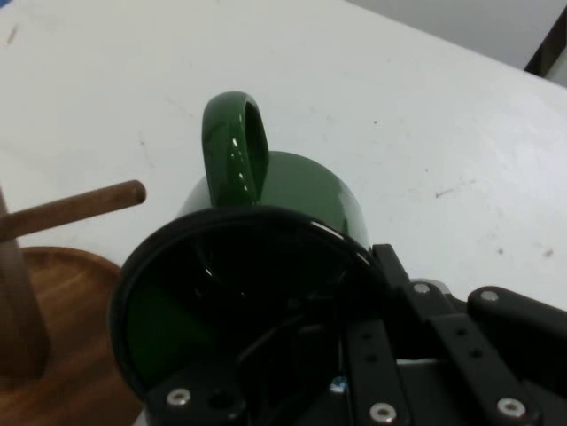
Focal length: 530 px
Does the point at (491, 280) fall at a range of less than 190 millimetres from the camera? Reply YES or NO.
NO
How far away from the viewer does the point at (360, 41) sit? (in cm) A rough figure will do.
60 centimetres
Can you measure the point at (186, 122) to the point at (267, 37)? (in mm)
164 millimetres
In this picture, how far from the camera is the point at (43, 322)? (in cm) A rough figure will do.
28 centimetres
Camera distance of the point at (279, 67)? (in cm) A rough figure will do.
54 centimetres
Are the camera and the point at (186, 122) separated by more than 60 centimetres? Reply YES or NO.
NO
